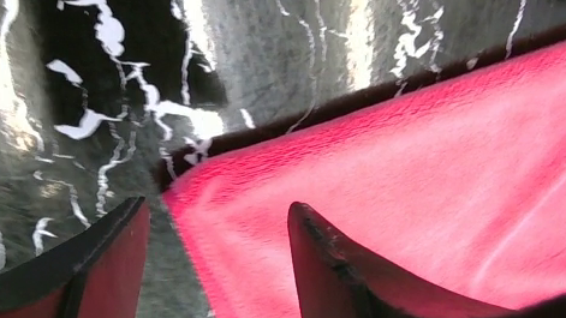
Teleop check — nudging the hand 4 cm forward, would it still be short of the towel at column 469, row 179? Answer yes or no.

Yes.

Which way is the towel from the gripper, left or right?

Right.

